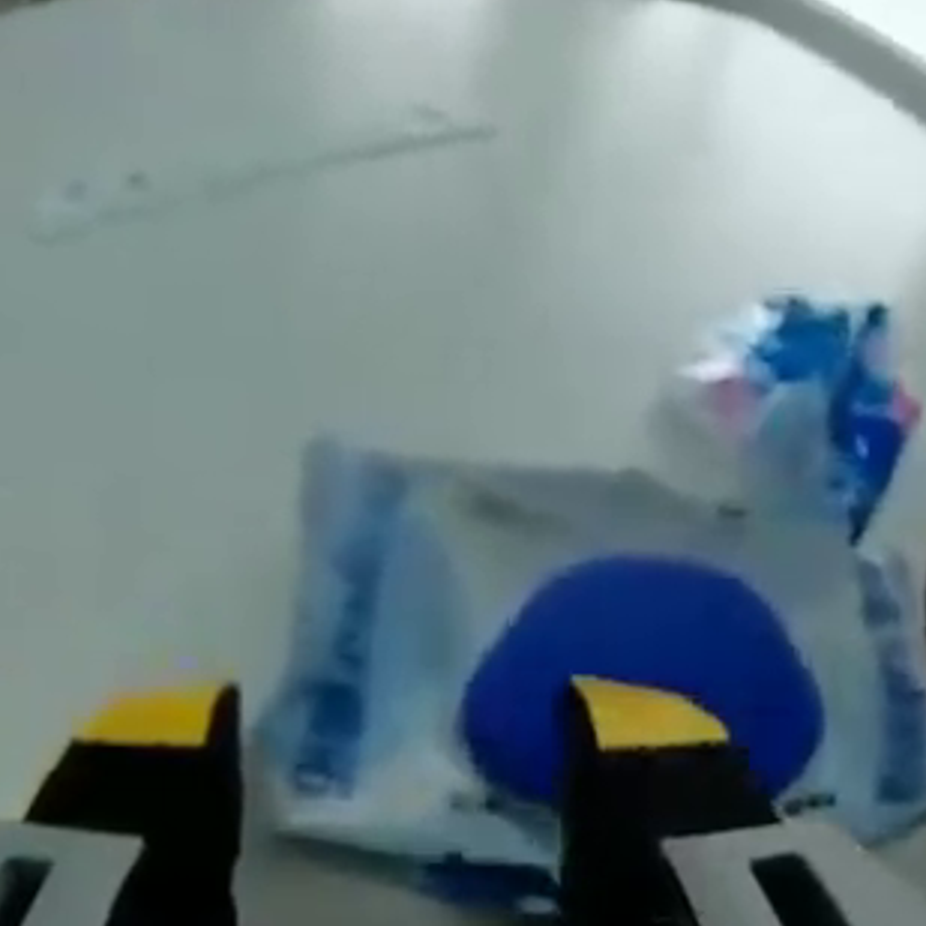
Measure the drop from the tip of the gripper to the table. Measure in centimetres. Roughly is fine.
3

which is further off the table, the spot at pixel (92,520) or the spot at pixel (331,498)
spot at pixel (331,498)

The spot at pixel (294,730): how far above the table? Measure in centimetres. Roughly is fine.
2

